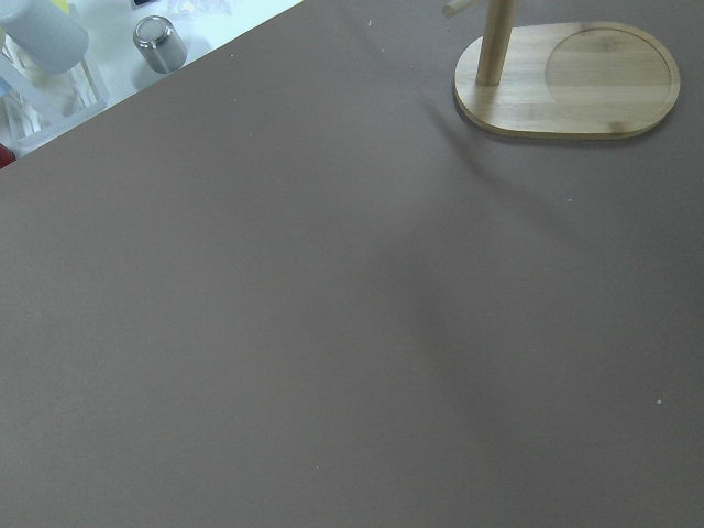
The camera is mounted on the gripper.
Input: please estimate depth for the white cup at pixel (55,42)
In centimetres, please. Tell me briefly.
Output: The z-distance from the camera to the white cup at pixel (55,42) is 61.7 cm.
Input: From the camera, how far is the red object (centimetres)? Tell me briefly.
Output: The red object appears at a camera distance of 67.0 cm.
